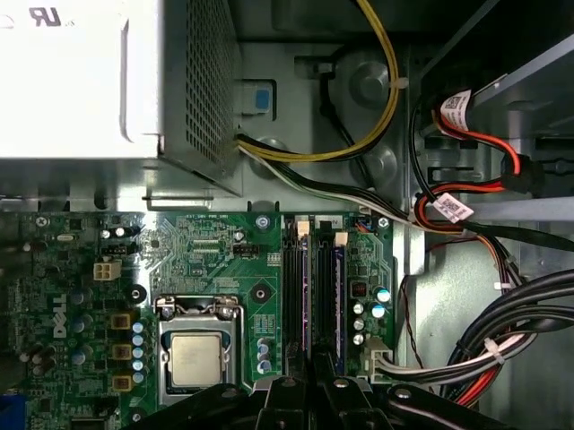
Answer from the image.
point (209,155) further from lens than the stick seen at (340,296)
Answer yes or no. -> no
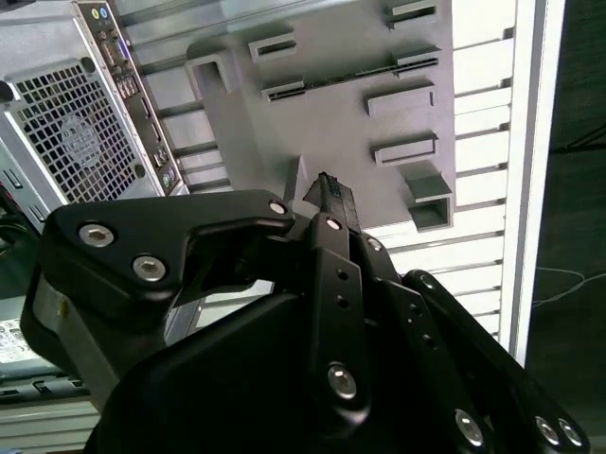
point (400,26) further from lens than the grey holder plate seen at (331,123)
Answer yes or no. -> no
